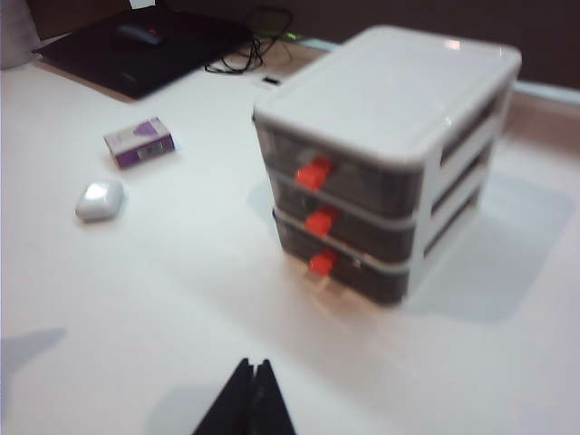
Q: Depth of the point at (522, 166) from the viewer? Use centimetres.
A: 44.5 cm.
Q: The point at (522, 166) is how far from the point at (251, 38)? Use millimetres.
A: 543 mm
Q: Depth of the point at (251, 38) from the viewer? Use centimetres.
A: I'd estimate 77.7 cm.
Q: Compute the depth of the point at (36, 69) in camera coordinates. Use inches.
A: I'd estimate 31.8 in.
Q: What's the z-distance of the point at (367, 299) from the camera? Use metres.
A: The camera is 0.345 m from the point at (367, 299).
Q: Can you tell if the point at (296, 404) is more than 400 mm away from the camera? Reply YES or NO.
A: NO
